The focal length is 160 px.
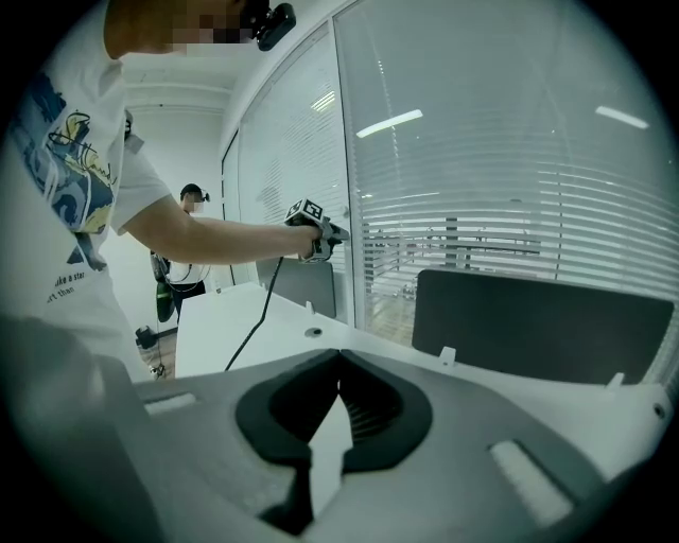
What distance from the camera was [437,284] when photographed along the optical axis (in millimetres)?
343

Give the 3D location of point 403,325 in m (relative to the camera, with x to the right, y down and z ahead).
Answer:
(0.190, 0.164, 0.452)

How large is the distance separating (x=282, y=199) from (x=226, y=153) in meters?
1.763

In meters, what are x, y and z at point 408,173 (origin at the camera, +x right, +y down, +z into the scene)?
(0.179, -0.256, 0.364)

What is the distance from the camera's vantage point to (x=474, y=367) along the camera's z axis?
0.980ft

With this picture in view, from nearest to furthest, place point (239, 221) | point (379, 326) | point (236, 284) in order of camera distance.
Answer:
point (379, 326) < point (239, 221) < point (236, 284)

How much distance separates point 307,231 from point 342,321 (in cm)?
39.9

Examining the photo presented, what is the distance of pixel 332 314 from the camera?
62.4 cm

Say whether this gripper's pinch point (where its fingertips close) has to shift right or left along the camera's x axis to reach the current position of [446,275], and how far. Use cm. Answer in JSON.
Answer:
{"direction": "right", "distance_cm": 24.6}

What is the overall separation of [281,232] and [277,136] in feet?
2.552

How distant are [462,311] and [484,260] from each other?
0.416 feet

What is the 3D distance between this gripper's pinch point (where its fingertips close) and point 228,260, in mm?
279

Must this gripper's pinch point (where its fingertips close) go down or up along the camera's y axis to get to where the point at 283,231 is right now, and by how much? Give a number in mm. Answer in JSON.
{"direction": "up", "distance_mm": 138}

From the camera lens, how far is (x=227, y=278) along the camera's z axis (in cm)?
202.5

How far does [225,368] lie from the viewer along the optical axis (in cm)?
38.0

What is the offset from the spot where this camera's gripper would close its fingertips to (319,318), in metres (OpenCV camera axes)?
(-0.081, 0.150, 0.551)

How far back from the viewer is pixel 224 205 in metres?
1.753

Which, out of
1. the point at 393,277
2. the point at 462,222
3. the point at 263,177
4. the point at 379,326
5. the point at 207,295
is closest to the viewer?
the point at 462,222

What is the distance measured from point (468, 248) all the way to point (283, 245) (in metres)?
0.418

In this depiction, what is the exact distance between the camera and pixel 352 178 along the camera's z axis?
18.62 inches

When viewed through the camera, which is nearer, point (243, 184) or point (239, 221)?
point (243, 184)

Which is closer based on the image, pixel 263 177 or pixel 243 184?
pixel 263 177

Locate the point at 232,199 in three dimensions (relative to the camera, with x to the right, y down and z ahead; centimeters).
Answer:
(-110.5, -72.7, 138.2)

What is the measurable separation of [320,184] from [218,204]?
2158mm

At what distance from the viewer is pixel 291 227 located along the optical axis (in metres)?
0.349

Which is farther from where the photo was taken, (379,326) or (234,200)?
(234,200)

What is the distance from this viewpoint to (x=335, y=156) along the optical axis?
48.4 centimetres
